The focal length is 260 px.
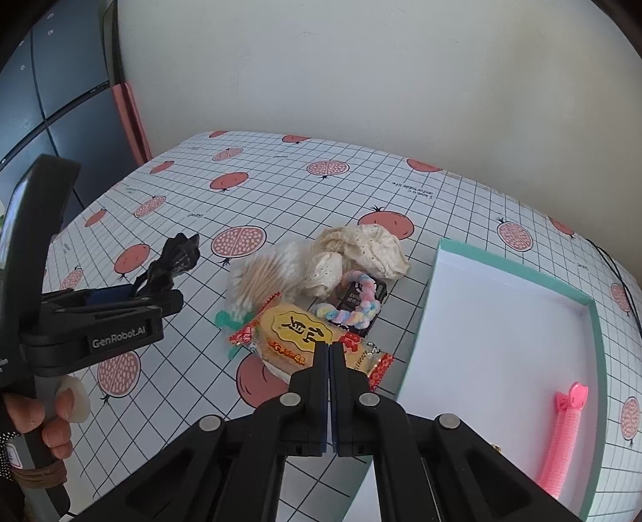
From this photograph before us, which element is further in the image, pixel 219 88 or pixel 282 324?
pixel 219 88

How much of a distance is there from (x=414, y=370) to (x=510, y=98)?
1.555 ft

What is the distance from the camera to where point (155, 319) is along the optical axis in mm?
117

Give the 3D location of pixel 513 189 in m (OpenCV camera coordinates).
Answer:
(0.379, -0.150, 0.395)

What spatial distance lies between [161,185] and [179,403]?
466 millimetres

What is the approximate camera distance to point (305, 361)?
146 mm

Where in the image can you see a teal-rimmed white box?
(597, 341)

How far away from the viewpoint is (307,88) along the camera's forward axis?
520 mm

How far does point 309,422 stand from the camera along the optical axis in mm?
69

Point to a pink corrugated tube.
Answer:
[565,438]

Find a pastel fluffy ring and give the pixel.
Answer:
[361,310]

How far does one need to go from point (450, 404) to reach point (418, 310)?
0.307 ft

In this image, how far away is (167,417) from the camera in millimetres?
162

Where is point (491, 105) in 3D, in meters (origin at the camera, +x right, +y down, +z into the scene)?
(0.303, -0.290, 0.327)

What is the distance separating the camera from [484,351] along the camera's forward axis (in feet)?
0.608

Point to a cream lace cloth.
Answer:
(362, 249)

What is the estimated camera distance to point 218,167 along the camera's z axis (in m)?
0.480

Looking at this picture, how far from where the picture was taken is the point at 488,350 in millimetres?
185

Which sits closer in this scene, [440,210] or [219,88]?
[440,210]

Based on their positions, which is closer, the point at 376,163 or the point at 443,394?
the point at 443,394

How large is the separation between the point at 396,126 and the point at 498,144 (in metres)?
0.213
